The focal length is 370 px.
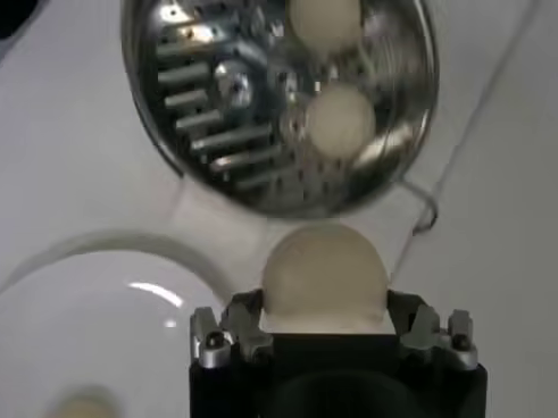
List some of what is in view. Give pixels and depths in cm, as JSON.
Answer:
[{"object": "steamer", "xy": [282, 103], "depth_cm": 39.2}]

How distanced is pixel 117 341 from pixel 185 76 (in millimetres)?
341

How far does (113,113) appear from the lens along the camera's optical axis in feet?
1.593

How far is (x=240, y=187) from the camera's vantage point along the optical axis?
1.260ft

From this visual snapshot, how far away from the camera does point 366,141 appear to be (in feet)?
1.243

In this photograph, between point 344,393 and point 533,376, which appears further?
point 533,376

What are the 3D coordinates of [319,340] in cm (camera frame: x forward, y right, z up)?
(15.9, 1.8, -5.7)

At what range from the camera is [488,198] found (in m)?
0.659

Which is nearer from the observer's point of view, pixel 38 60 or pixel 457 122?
pixel 38 60

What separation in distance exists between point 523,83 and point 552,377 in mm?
591

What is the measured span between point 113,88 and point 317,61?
265 millimetres

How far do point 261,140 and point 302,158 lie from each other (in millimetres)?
48

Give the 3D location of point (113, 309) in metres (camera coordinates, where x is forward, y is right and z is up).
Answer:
(0.485, -0.208, -0.127)

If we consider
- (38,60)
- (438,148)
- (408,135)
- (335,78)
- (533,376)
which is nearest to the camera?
(408,135)

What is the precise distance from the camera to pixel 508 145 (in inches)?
26.22

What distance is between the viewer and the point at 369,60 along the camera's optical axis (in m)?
0.413

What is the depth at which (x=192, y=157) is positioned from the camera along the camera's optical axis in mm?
370

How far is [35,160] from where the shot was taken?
46.5 centimetres
